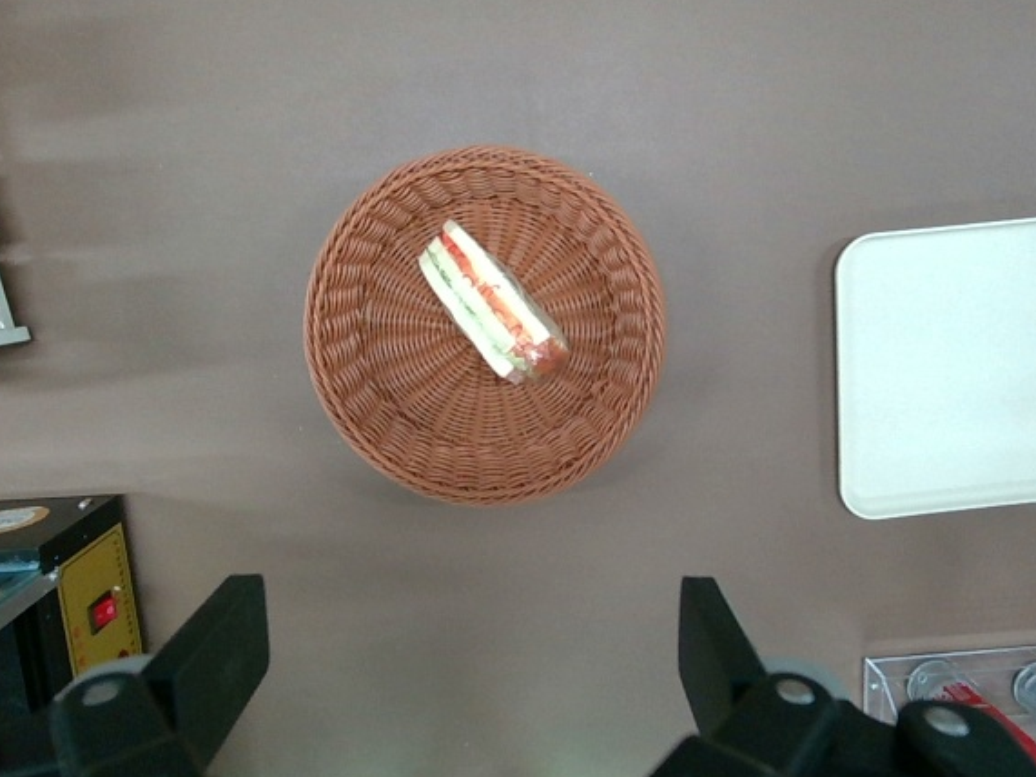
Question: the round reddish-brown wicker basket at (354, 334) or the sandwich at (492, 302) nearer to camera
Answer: The sandwich

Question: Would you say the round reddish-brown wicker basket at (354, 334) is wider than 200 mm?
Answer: Yes

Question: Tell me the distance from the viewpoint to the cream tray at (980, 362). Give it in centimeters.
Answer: Approx. 64.5 cm

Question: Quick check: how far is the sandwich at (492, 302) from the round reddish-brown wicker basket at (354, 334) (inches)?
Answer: Approx. 5.8 in

